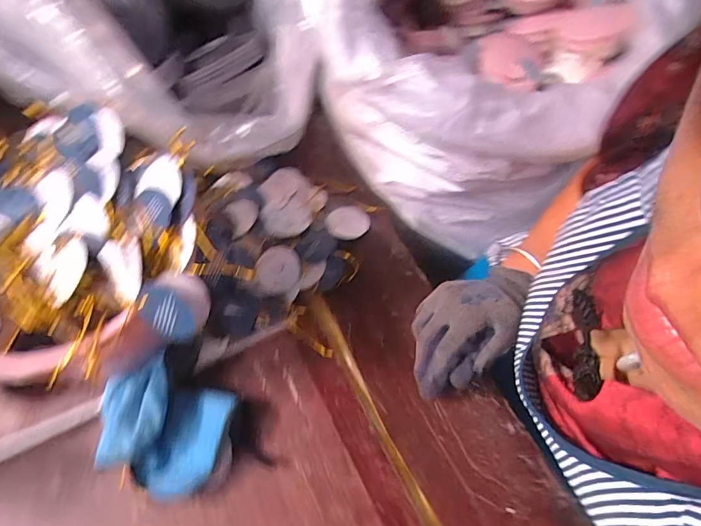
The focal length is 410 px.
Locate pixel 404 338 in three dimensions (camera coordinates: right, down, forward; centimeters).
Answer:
(6.1, 8.4, 46.3)

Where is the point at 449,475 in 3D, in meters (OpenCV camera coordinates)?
(0.096, 0.207, 0.402)

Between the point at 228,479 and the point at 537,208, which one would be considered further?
the point at 537,208

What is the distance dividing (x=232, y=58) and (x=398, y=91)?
23.3 cm

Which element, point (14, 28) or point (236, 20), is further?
point (236, 20)

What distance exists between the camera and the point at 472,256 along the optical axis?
0.612 metres

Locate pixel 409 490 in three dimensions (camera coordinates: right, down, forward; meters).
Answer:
(0.057, 0.219, 0.396)

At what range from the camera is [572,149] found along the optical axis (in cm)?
43.4

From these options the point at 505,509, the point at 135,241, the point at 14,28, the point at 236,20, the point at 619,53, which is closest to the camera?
the point at 135,241

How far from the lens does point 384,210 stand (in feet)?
1.773

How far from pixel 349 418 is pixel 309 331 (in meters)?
0.100

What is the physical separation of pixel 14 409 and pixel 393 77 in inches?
20.80

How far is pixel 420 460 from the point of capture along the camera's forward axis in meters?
0.409

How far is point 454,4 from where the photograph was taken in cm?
55.1

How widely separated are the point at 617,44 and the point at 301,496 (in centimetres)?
59.8

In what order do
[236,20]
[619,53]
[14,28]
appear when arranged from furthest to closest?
1. [236,20]
2. [619,53]
3. [14,28]

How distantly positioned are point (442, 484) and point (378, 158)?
1.192ft

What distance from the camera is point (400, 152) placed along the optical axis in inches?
18.97

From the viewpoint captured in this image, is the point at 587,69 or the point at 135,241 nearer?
the point at 135,241

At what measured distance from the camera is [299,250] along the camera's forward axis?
0.490 meters

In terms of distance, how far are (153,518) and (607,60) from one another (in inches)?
27.08

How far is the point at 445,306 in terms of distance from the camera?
417mm

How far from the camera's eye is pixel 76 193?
37.6 cm
